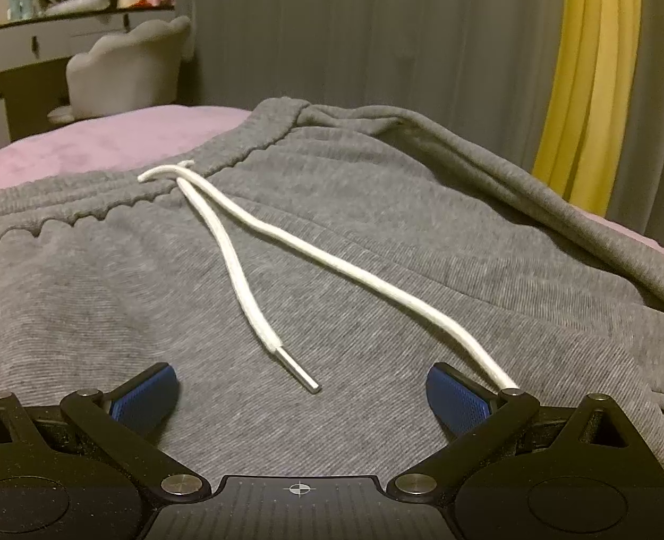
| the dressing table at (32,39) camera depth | 86.7 centimeters |
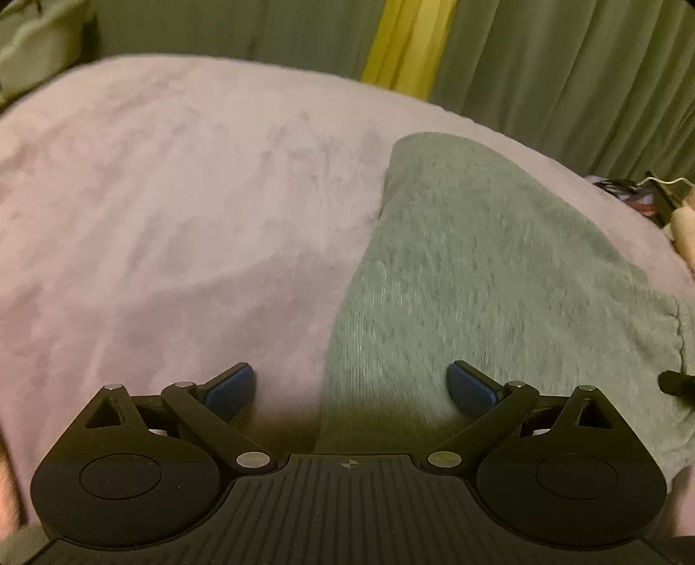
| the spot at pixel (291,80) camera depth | 36.5 centimeters |
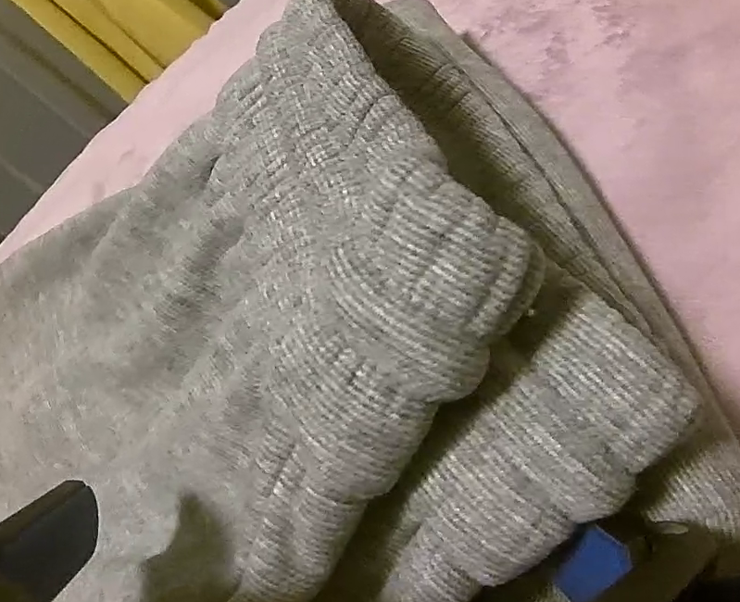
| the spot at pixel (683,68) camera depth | 18.7 centimeters |
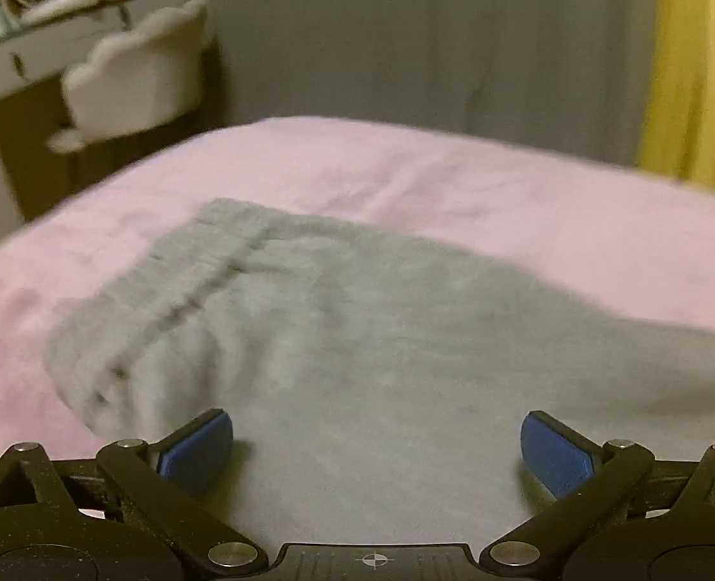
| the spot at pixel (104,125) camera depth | 109.9 centimeters |
